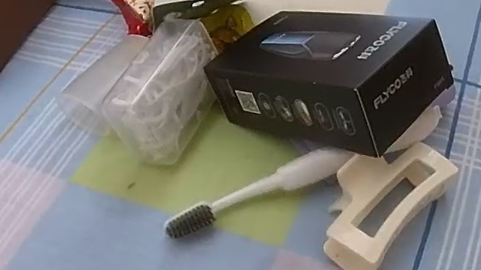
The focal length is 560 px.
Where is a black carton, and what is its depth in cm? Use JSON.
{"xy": [337, 80], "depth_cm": 27.3}
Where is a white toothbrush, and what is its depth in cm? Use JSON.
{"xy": [321, 165], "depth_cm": 31.5}
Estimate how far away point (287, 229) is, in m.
0.319
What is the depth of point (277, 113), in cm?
32.2
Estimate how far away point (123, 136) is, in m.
0.336
